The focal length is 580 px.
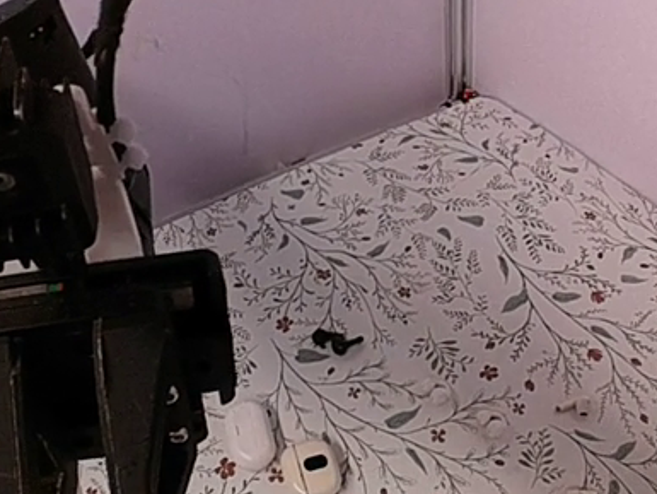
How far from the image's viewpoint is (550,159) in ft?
2.376

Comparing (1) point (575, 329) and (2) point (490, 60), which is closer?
(1) point (575, 329)

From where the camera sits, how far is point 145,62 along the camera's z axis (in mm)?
659

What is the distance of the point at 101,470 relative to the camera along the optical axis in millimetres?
480

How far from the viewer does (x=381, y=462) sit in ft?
1.512

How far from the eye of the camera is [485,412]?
472 mm

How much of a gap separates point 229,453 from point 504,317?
0.956 feet

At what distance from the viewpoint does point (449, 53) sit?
0.872m

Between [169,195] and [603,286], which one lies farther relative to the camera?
[169,195]

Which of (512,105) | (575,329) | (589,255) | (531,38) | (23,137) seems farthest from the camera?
(512,105)

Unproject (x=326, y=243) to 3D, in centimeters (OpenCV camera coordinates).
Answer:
(-0.2, -0.4, 66.1)

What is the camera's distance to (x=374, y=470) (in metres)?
0.456

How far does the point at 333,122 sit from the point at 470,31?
0.255 metres

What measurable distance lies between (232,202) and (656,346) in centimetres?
52.4

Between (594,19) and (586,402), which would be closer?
(586,402)

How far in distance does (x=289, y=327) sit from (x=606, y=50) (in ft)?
1.605

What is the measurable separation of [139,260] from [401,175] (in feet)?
1.928

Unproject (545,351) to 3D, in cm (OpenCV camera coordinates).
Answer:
(20.4, 9.8, 51.7)

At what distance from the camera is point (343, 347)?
0.548 meters

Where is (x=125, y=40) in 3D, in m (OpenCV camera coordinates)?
(-0.240, -0.242, 0.629)

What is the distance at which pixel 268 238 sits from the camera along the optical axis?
0.680 m

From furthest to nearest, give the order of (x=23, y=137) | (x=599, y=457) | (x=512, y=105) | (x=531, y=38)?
(x=512, y=105)
(x=531, y=38)
(x=599, y=457)
(x=23, y=137)

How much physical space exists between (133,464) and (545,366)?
45.1 centimetres
